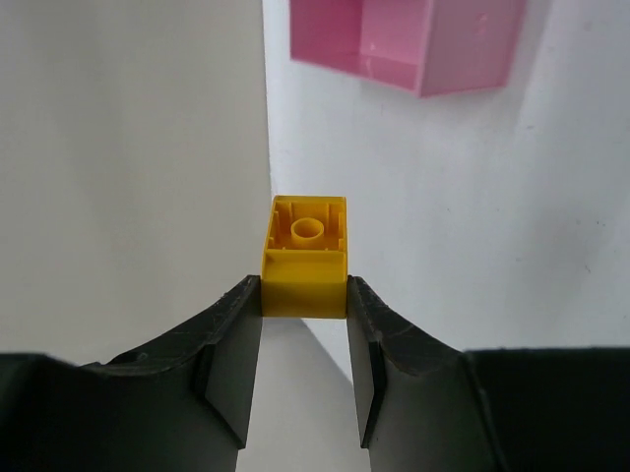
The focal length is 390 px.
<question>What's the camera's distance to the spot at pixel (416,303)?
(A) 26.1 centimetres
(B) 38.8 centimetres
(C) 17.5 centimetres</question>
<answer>B</answer>
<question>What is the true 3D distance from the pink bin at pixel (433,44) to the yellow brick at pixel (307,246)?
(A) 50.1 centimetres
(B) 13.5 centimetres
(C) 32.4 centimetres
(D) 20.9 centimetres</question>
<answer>B</answer>
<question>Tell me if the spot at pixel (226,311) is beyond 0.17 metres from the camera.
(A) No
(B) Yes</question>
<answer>A</answer>
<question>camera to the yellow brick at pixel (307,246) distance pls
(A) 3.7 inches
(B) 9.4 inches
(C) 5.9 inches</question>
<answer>C</answer>
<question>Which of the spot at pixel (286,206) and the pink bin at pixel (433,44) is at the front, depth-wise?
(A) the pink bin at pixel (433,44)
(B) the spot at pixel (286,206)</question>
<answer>B</answer>
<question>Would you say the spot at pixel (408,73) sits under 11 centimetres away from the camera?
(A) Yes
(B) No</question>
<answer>B</answer>
